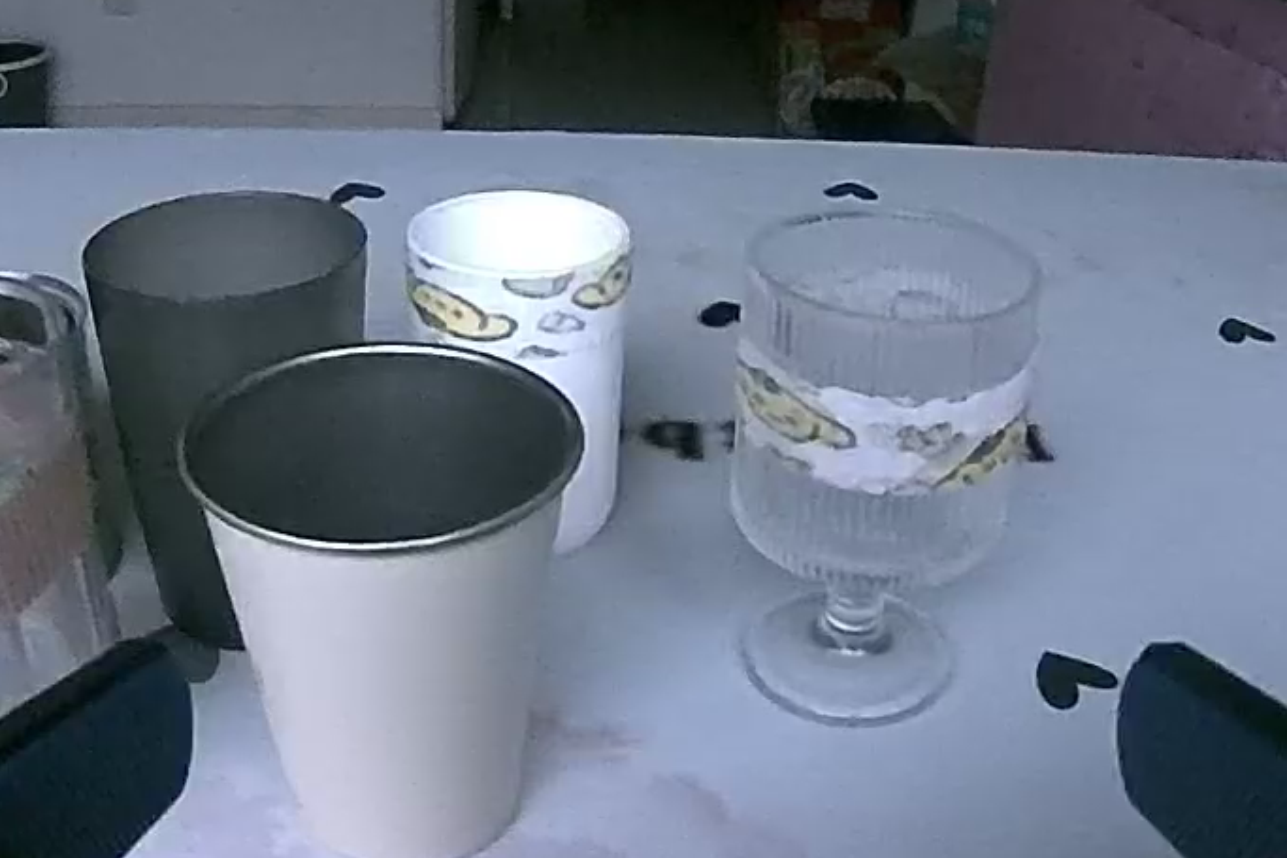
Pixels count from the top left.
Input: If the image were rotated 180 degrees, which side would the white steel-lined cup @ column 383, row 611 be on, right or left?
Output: right
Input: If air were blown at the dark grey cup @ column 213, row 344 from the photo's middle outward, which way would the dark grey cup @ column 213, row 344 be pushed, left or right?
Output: left
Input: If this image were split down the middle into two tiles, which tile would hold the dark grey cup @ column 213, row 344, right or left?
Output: left
